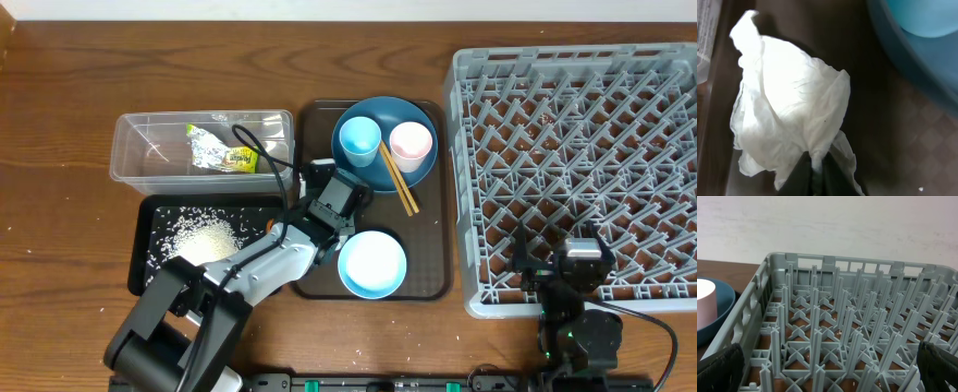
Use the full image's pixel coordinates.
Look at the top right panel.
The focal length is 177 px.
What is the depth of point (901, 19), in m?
0.114
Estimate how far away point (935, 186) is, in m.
0.112
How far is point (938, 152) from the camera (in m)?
0.115
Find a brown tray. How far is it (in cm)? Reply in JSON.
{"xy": [890, 141], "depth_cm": 11.4}
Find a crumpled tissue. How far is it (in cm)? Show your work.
Location: (787, 103)
Edges: (732, 111), (848, 98)
Size in the image = √((848 - 732)² + (111 - 98)²) = 117 px
Physical size ≈ 6.9 cm
Depth = focal length × physical size / size in the image = 177 × 6.9 / 117 = 10.4 cm
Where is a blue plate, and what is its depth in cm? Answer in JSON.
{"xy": [944, 70], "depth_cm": 12.0}
